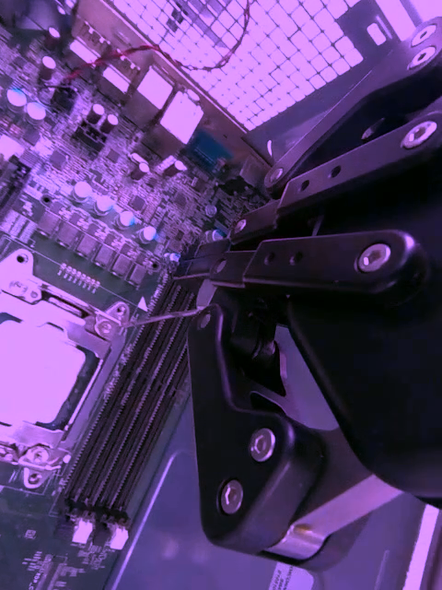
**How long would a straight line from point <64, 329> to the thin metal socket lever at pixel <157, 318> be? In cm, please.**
5.0 centimetres.

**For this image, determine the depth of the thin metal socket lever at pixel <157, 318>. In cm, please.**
20.9 centimetres.

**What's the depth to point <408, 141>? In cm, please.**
6.5 centimetres.

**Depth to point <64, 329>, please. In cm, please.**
18.2 centimetres.

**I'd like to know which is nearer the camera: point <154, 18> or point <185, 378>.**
Point <154, 18>.

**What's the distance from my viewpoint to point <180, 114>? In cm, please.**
18.8 centimetres.

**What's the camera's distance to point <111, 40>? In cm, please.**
17.9 centimetres.

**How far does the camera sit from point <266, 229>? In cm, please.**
10.7 centimetres.

